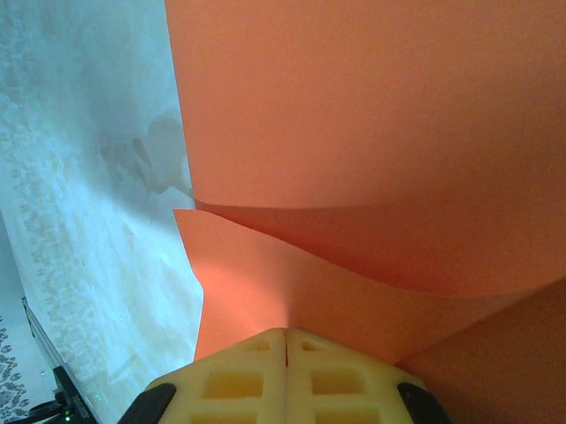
Checking: how far is point (x=26, y=335) from my camera right now? I'd estimate 0.618 m.
Which is nearer in depth, point (x=46, y=36) or the folded orange sheet near (x=371, y=132)? The folded orange sheet near (x=371, y=132) is in front.
From where this photo was taken, how far away is point (x=146, y=254)? The depth is 0.151 m.
How far back from the lens is point (x=294, y=80)? Maybe 0.072 m.
How much distance separates the camera from point (x=284, y=190)? It's about 0.082 m away.
Has point (x=160, y=117) got more than 0.084 m of space between it and the camera? Yes
